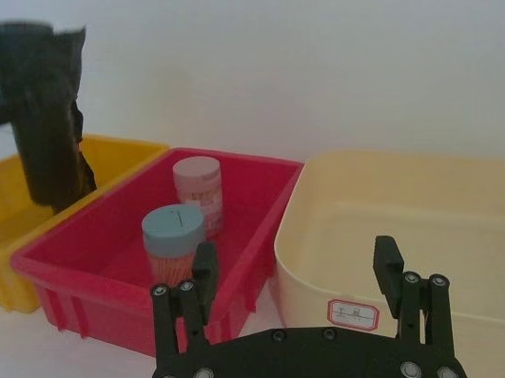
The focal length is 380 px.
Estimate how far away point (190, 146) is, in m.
0.575
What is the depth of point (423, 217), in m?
0.455
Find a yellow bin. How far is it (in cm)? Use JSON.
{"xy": [8, 218], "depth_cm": 44.4}
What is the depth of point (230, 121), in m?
0.538
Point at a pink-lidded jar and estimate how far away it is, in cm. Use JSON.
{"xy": [198, 185], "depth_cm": 38.4}
